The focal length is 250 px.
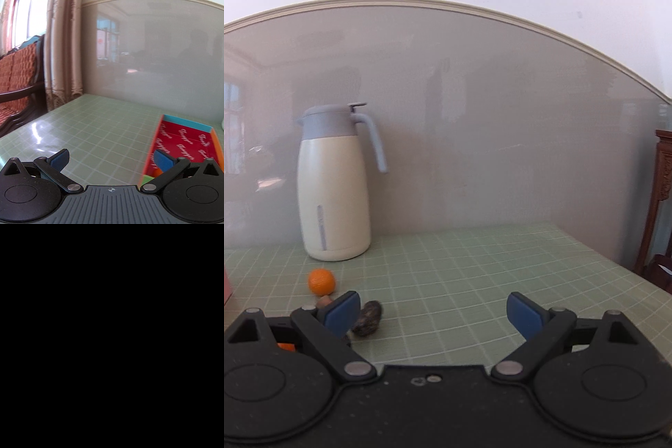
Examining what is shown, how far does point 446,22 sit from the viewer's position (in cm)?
44.7

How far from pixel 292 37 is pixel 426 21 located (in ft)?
0.962

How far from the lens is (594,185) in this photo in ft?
2.244

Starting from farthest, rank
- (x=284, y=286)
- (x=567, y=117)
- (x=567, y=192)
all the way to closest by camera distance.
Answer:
(x=567, y=192), (x=567, y=117), (x=284, y=286)

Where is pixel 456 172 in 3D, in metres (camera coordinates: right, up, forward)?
(0.020, 0.113, 0.551)

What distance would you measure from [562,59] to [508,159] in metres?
0.348

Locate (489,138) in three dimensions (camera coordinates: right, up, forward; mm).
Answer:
(94, 193, 552)

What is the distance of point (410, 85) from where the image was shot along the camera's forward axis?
471 mm

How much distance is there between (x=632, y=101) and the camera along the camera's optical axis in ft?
2.163

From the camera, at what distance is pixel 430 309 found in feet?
0.984

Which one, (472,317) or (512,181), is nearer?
(472,317)

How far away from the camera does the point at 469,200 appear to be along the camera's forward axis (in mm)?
578

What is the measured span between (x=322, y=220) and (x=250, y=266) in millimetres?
176

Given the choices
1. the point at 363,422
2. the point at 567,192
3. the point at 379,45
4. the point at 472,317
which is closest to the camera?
the point at 363,422

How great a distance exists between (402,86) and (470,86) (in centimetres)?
14.7

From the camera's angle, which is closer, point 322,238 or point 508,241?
point 322,238

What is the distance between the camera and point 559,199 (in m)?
0.655

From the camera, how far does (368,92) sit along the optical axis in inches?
17.73

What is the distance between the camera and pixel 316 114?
34.1 centimetres

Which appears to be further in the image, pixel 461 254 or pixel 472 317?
pixel 461 254

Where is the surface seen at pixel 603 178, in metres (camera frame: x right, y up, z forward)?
(0.488, 0.145, 0.691)

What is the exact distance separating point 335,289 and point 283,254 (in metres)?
0.185

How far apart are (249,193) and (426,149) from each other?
39.6cm
